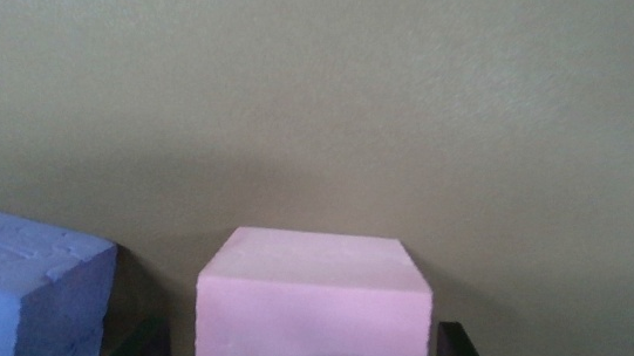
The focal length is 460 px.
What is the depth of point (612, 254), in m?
0.18
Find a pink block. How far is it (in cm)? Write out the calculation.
Position in the image: (312, 320)
Endpoints: (196, 337), (427, 344)
Size in the image = √((427 − 196)² + (344 − 337)²) = 231 px
Physical size ≈ 6.0 cm
Distance from the camera = focal length × physical size / size in the image = 460 × 6.0 / 231 = 11.9 cm
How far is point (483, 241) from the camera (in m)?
0.18
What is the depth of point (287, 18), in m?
0.17
